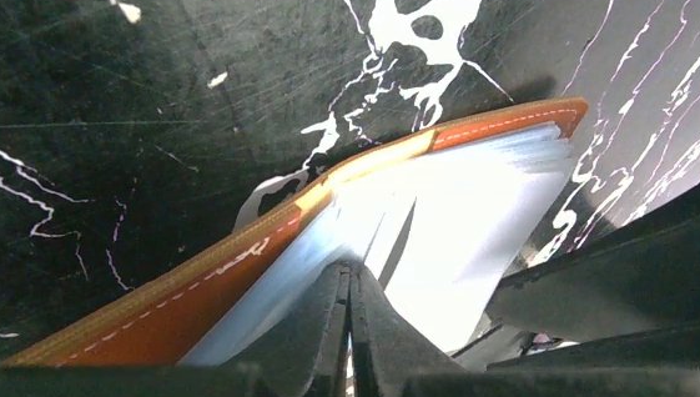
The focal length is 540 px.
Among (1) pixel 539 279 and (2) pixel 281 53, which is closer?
(2) pixel 281 53

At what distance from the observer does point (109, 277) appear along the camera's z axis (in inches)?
3.97

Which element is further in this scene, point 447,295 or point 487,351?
point 487,351

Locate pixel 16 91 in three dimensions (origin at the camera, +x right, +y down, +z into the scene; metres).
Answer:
(-0.042, -0.013, 0.067)

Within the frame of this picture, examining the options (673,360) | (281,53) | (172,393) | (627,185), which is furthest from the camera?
(627,185)

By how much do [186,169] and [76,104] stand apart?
0.91 inches

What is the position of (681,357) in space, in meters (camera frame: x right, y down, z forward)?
(0.077, 0.037, 0.123)

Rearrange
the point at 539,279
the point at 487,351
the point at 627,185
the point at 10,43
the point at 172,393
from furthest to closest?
1. the point at 487,351
2. the point at 627,185
3. the point at 539,279
4. the point at 10,43
5. the point at 172,393

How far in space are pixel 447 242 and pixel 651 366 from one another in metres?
0.060

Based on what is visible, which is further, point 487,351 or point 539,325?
point 487,351

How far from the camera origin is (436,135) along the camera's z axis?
12.8 centimetres

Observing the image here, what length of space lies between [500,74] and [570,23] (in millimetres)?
22

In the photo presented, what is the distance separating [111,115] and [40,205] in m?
0.018

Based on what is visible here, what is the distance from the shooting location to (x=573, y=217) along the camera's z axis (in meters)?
0.259

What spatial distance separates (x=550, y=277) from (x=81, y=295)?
0.444ft

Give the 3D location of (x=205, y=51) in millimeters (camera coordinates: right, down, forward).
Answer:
(-21, -21, 79)

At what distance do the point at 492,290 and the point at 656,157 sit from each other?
5.49 inches

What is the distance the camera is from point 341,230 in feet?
0.410

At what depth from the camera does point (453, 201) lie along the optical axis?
145 mm

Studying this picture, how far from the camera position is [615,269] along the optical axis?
16.4 centimetres

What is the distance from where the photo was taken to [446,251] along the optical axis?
160mm

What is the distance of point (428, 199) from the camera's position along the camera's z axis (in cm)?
13.8

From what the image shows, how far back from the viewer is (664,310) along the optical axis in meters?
0.166
